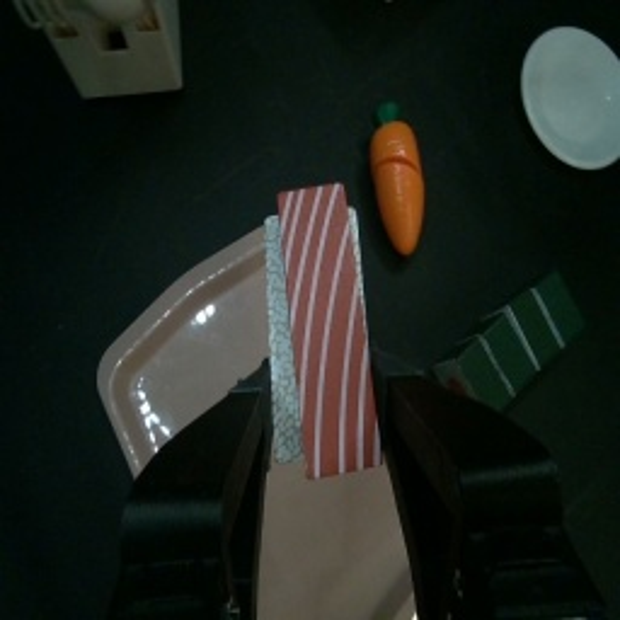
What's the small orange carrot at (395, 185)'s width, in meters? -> 0.037 m.
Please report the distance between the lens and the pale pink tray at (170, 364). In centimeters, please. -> 27.2 cm.
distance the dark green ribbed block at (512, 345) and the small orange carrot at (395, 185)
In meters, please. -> 0.115 m.
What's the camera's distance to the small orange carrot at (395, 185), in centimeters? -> 27.6 cm.
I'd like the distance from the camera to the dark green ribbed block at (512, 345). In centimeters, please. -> 25.4 cm.
